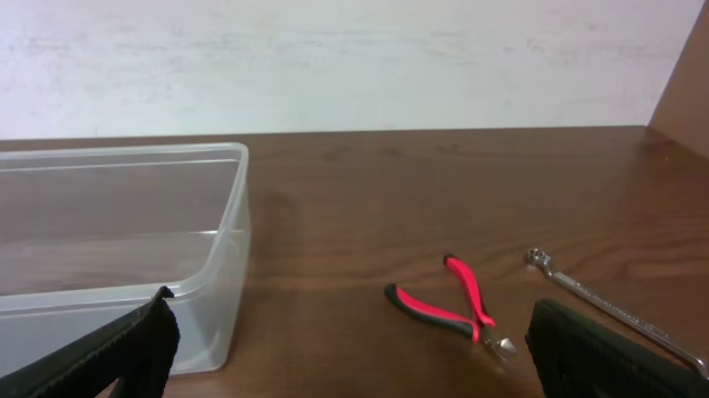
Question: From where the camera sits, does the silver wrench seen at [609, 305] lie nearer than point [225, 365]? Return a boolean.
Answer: false

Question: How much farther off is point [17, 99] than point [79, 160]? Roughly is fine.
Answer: roughly 9 inches

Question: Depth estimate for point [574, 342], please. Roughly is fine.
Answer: roughly 3 inches

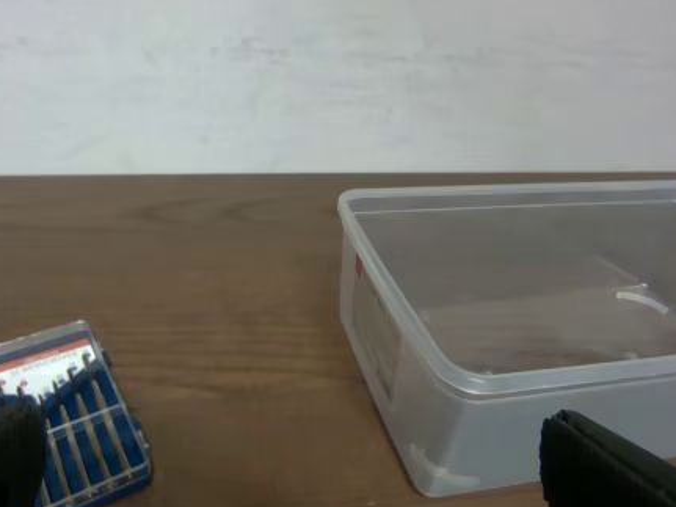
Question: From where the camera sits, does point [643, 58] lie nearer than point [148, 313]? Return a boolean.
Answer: false

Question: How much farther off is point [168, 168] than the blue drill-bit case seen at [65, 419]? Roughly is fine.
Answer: roughly 12 inches

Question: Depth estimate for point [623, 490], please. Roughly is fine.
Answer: roughly 3 inches

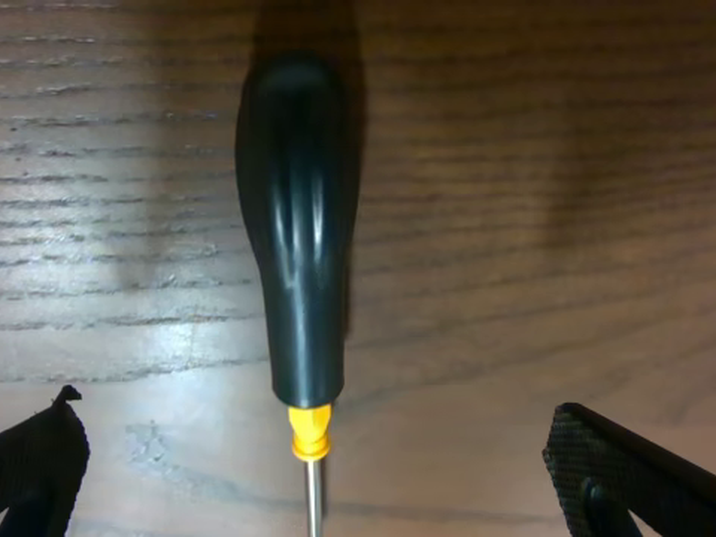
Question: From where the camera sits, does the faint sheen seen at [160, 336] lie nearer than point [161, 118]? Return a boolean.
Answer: false

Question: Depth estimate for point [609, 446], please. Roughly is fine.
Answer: roughly 3 inches

